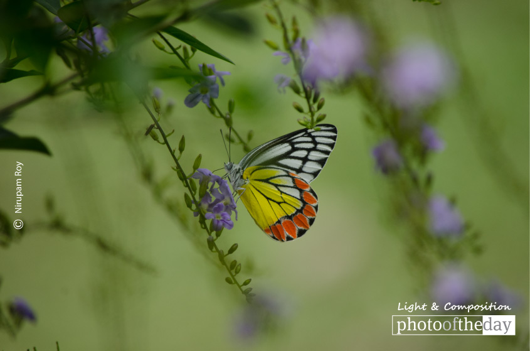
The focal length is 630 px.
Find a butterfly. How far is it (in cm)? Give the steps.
Location: (283, 181)
Endpoints: (258, 226), (318, 124)
Span in pixels = √((318 − 258)² + (226 − 124)²) = 118 px
True span ≈ 4.7 cm
Depth = focal length × true span ÷ span in pixels = 630 × 4.7 ÷ 118 = 25.1 cm
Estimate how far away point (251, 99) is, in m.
0.21
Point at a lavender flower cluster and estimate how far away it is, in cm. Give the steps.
Location: (412, 132)
Endpoints: (337, 16), (497, 302)
Span in pixels = √((497 − 337)² + (302 − 16)²) = 328 px
True span ≈ 14.8 cm
Depth = focal length × true span ÷ span in pixels = 630 × 14.8 ÷ 328 = 28.4 cm
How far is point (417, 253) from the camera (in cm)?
27.4
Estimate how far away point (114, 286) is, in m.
0.28
